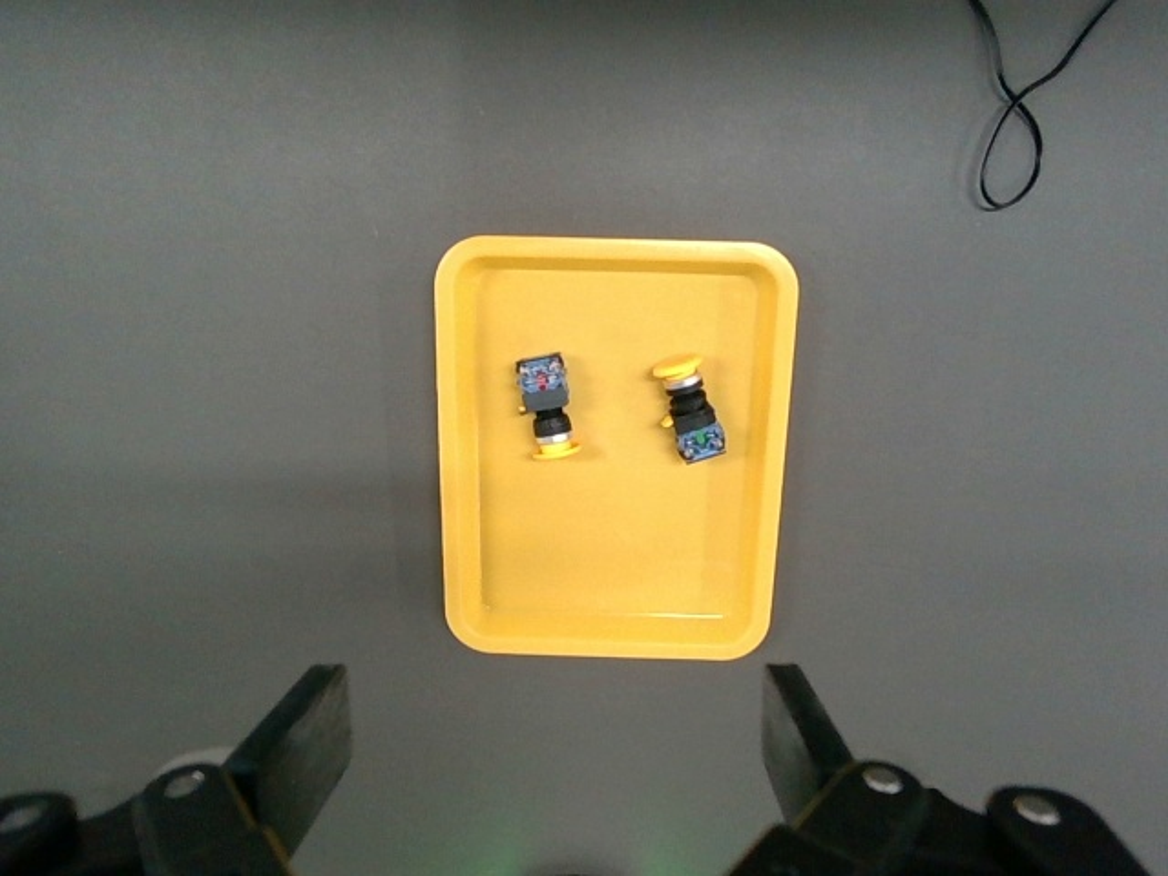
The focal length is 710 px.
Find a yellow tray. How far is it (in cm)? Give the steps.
Location: (617, 548)
Edge pixels: (608, 656), (618, 240)
Apparent size = √((618 - 608)² + (656 - 240)²) = 416 px
Real size ≈ 33.1 cm
Depth = focal length · real size / apparent size = 710 · 33.1 / 416 = 56.5 cm
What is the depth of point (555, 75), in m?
0.504
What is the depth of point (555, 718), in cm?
62.8
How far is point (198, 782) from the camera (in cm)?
10.6
